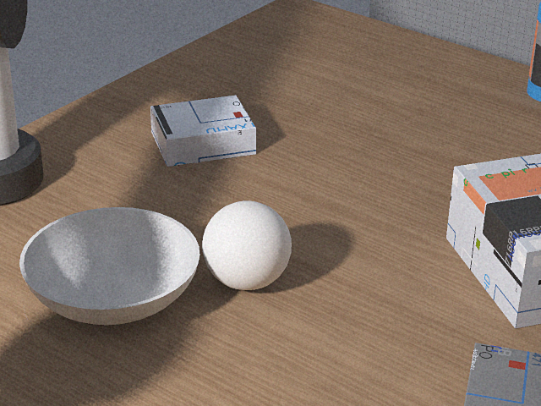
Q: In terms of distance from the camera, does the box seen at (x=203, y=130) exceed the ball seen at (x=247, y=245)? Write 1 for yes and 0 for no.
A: 1
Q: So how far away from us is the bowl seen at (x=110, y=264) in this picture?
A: It's roughly 91.9 cm from the lens.
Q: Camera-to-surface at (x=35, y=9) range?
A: It's about 332.6 cm away.
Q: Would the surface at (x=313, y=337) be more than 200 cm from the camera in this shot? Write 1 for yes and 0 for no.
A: 0
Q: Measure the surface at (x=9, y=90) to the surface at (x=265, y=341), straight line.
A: Roughly 30.9 cm in a straight line.
